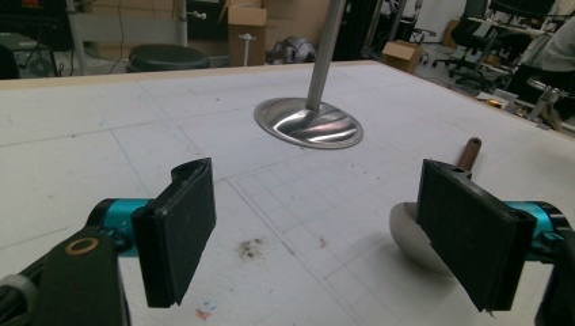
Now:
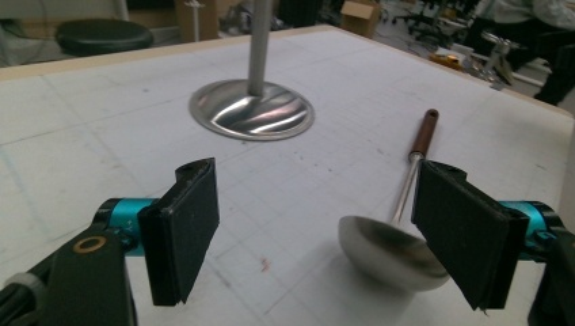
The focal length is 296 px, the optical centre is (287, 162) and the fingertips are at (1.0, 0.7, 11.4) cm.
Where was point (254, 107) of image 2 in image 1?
[310, 120]
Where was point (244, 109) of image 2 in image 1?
[302, 120]
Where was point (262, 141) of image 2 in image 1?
[317, 149]
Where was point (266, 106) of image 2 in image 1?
[321, 120]
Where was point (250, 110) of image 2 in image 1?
[307, 122]
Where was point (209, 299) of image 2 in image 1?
[277, 261]
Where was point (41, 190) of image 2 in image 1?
[143, 164]
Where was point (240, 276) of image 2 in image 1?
[302, 248]
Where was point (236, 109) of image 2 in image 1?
[295, 119]
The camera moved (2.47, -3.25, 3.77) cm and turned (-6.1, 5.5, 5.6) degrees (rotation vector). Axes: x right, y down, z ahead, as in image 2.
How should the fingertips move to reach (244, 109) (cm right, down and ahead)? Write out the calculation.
Same point in image 1: (302, 120)
Lens distortion: small
With the camera's turn undone = (302, 120) rotated by (6.1, -5.5, -5.6) degrees = (268, 87)
Disparity in x = 268 − 244 = 24 px
Pixels from centre = 268 − 287 = -19 px
Depth = (focal length × move right − pixels from centre × move ahead) ÷ disparity = (296 × 2.47 − (-19) × 3.77) ÷ 24 = (731.12 − (-71.63)) ÷ 24 = 802.75 ÷ 24 = 33.4 cm
Right of the camera = (x − centre x) × depth ÷ focal length = (244 − 287) × 33.4 ÷ 296 = -4.9 cm
Down from the camera = (y − centre y) × depth ÷ focal length = (109 − 162) × 33.4 ÷ 296 = -6.0 cm
Offset = (right, down, depth) − fingertips = (-4.9, -6.0, 33.4) − (1.0, 0.7, 11.4) = (-5.9, -6.7, 22.0) cm
Between the fingers? no
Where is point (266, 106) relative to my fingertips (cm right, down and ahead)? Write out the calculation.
Same point in image 1: (321, 120)
Lens distortion: small
With the camera's turn undone = (321, 120) rotated by (6.1, -5.5, -5.6) degrees = (287, 86)
Disparity in x = 287 − 266 = 21 px
Pixels from centre = 287 − 287 = 0 px
Depth = (focal length × move right − pixels from centre × move ahead) ÷ disparity = (296 × 2.47 − 0 × 3.77) ÷ 21 = (731.12 − 0) ÷ 21 = 731.12 ÷ 21 = 34.8 cm
Right of the camera = (x − centre x) × depth ÷ focal length = (266 − 287) × 34.8 ÷ 296 = -2.5 cm
Down from the camera = (y − centre y) × depth ÷ focal length = (106 − 162) × 34.8 ÷ 296 = -6.6 cm
Offset = (right, down, depth) − fingertips = (-2.5, -6.6, 34.8) − (1.0, 0.7, 11.4) = (-3.5, -7.3, 23.4) cm
Between the fingers? no
